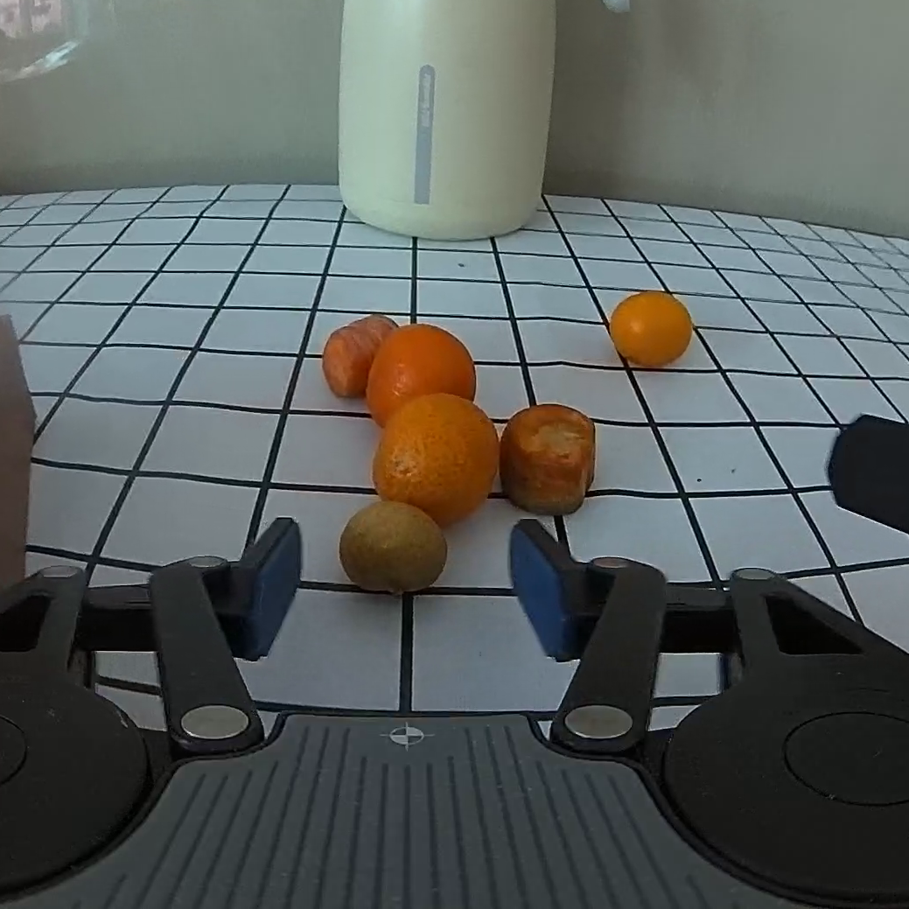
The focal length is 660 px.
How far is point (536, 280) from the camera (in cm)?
34.5
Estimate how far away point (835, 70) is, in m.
0.43
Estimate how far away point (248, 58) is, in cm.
45.1
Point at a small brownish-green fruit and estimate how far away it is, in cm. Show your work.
Location: (390, 543)
Edges: (339, 547), (447, 547)
Apparent size = 447 - 339 = 108 px
True size ≈ 2.8 cm
Distance = focal length × true size / apparent size = 660 × 2.8 / 108 = 17.1 cm
